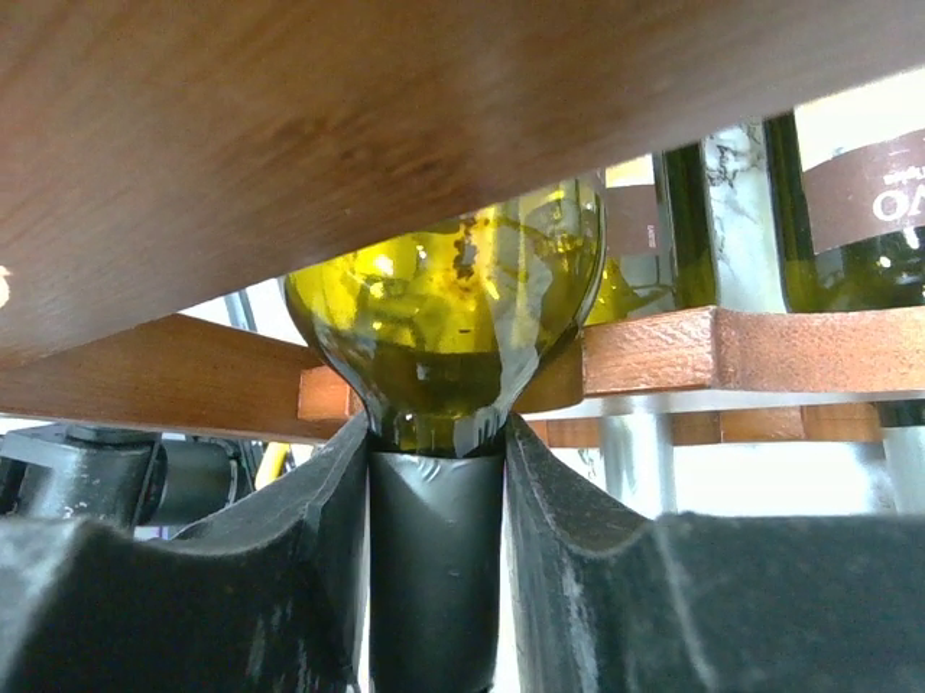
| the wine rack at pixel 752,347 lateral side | right |
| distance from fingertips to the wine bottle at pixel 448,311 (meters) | 0.056 |
